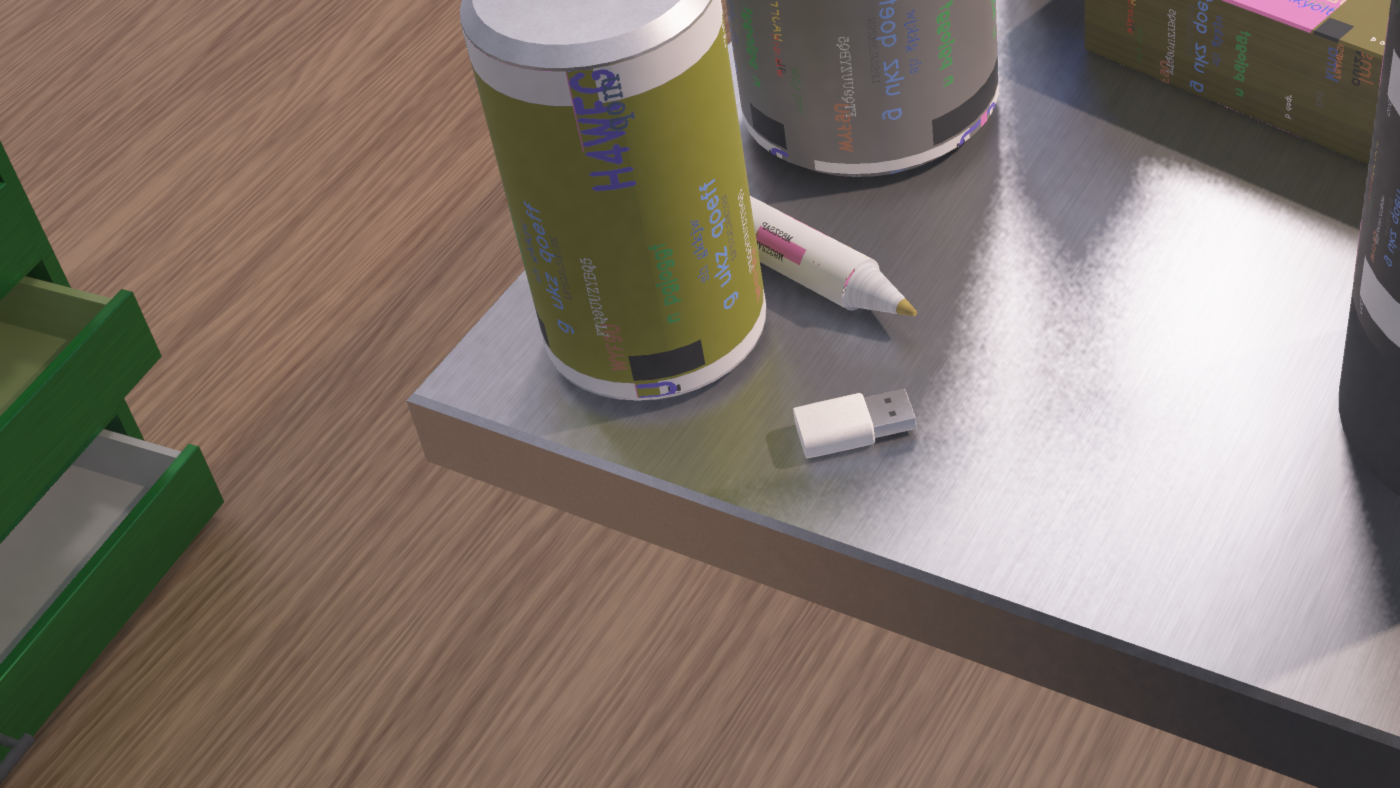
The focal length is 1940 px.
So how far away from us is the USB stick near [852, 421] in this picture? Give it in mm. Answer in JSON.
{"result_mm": 524}
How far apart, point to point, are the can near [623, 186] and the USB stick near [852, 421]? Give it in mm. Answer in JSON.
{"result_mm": 91}
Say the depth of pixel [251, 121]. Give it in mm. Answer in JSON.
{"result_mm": 2235}
